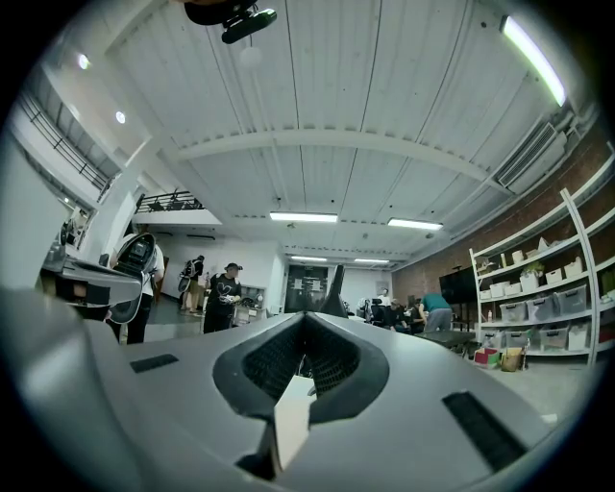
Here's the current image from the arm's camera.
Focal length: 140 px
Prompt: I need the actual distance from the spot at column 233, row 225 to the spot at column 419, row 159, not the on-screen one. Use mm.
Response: approx 4127 millimetres

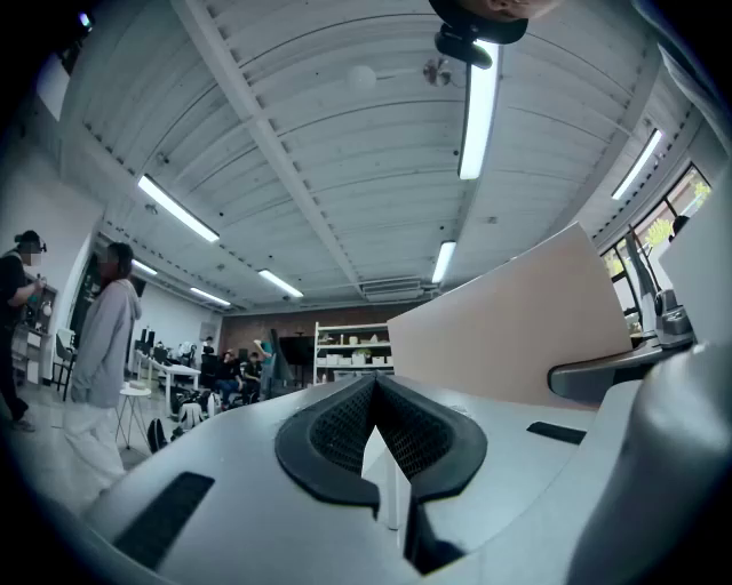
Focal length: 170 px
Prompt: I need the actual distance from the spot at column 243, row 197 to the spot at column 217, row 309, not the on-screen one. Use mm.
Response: approx 4835 millimetres

